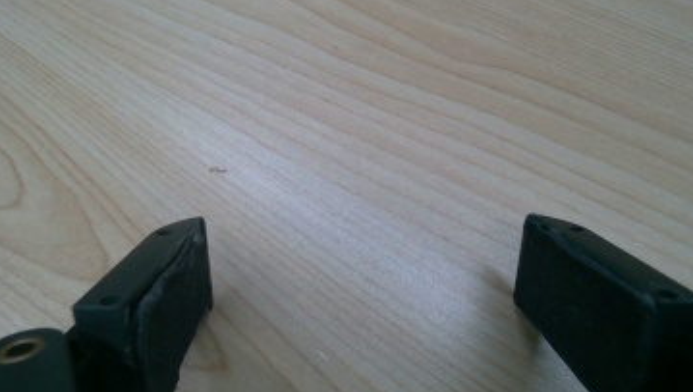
<question>Which sits closer to the camera, the point at (282, 53) or the point at (58, 255), in this frame?
a. the point at (58, 255) b. the point at (282, 53)</question>
<answer>a</answer>
<question>Camera distance of the point at (271, 168)?
a. 122 mm b. 197 mm</question>
<answer>a</answer>
<question>Checking: how far is the point at (331, 178) from my camera right now?
a. 121 mm b. 73 mm</question>
<answer>a</answer>
<question>From the point at (336, 224), how far is the point at (286, 134)?
a. 10 mm b. 35 mm c. 23 mm d. 15 mm</question>
<answer>b</answer>
<question>Would you say the point at (76, 242) is behind the point at (286, 134), depth-wise, from the camera's view?
a. No b. Yes</question>
<answer>a</answer>
